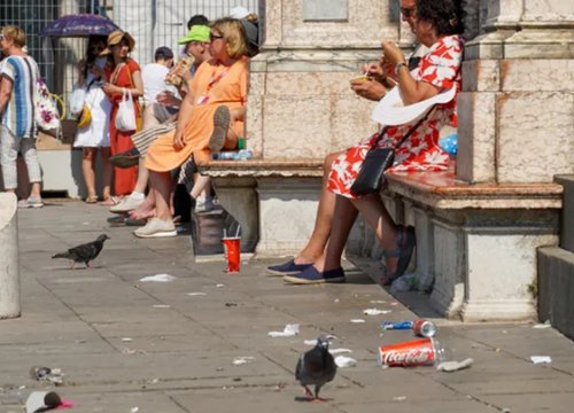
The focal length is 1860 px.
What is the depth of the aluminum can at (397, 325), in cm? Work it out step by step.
Edges: (382, 325), (413, 325)
Real size ≈ 15.6 cm
Apparent size = 413 - 382 = 31 px
Depth = focal length · real size / apparent size = 1860 · 15.6 / 31 = 936.0 cm
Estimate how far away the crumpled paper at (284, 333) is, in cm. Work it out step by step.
Edges: (268, 332), (299, 331)
Real size ≈ 15.7 cm
Apparent size = √((299 - 268)² + (332 - 331)²) = 31 px
Depth = focal length · real size / apparent size = 1860 · 15.7 / 31 = 942.0 cm
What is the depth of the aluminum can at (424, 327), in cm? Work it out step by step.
Edges: (412, 328), (436, 328)
Real size ≈ 11.9 cm
Apparent size = 436 - 412 = 24 px
Depth = focal length · real size / apparent size = 1860 · 11.9 / 24 = 922.2 cm
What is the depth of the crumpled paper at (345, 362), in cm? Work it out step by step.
Edges: (335, 362), (356, 360)
Real size ≈ 9.4 cm
Apparent size = √((356 - 335)² + (362 - 360)²) = 21 px
Depth = focal length · real size / apparent size = 1860 · 9.4 / 21 = 832.6 cm
